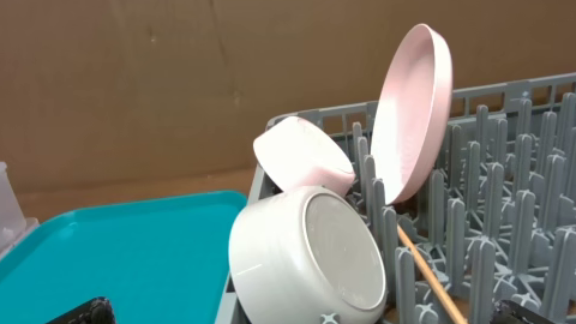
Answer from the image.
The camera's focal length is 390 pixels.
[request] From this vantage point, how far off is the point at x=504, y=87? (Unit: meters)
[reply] ~0.510 m.
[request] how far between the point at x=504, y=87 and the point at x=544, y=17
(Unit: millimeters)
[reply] ~107 mm.
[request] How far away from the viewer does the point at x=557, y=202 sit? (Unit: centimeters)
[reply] ~34.7 cm.
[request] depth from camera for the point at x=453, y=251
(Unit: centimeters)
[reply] ~30.6 cm.
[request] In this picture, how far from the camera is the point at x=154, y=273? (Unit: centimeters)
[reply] ~42.7 cm.
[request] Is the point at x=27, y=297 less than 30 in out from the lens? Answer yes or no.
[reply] Yes.
